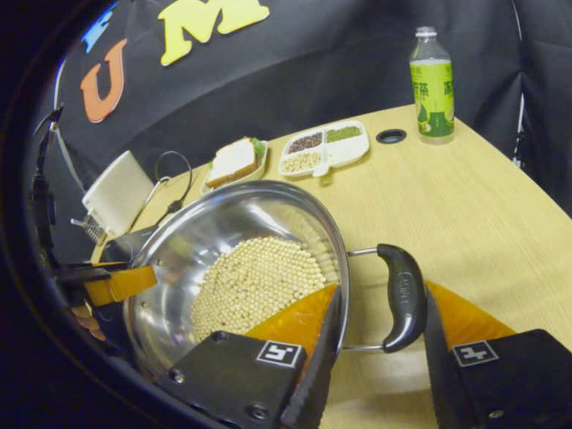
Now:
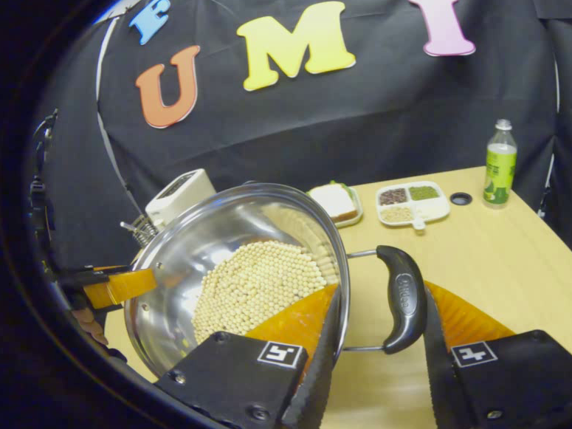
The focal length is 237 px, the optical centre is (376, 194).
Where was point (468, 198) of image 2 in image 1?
[401, 136]
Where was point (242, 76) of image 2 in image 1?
[160, 53]
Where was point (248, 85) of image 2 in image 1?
[165, 60]
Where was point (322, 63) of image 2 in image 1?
[235, 21]
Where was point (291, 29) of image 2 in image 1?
[205, 0]
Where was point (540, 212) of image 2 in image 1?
[515, 160]
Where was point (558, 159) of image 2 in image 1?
[529, 98]
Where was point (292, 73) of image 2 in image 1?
[205, 38]
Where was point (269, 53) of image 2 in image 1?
[183, 26]
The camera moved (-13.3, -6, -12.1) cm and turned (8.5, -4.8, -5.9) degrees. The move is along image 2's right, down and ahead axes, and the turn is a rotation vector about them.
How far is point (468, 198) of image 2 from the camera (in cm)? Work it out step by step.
In image 1: (401, 136)
Lens distortion: too large to triangulate
Depth by eye ≈ 53.5 cm
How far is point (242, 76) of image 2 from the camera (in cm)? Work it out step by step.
In image 1: (160, 53)
Lens distortion: too large to triangulate
Depth by eye ≈ 58.8 cm
